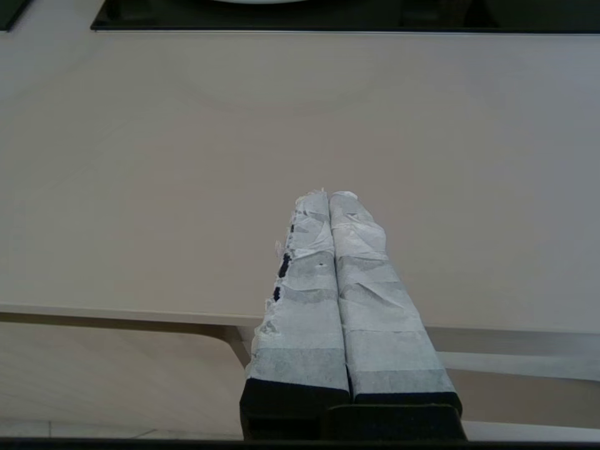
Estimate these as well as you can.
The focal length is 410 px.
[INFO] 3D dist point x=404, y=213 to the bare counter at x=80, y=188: 9.3 in
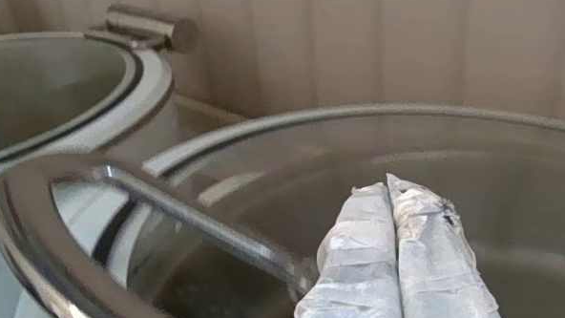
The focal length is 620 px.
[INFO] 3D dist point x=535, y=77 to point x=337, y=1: 7.2 in
